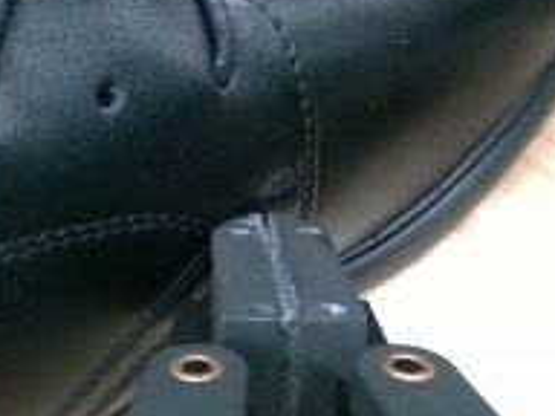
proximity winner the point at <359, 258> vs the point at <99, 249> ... point at <99, 249>
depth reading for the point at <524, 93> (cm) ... 16.9
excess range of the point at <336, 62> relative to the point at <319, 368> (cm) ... 2.8
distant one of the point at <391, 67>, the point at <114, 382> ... point at <391, 67>
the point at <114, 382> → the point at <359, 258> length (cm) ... 6.9
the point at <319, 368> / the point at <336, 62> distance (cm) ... 5.3
